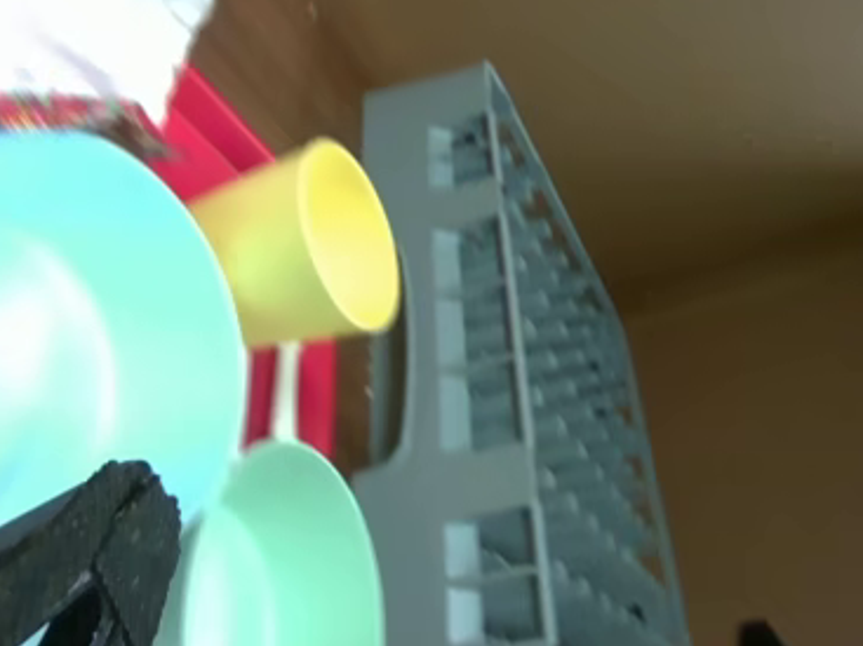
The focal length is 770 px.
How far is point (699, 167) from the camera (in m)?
0.917
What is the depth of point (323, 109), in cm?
52.1
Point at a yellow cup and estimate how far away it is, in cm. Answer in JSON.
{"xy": [295, 226], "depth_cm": 26.4}
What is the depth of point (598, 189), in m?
0.922
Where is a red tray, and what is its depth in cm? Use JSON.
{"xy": [217, 146], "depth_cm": 37.2}
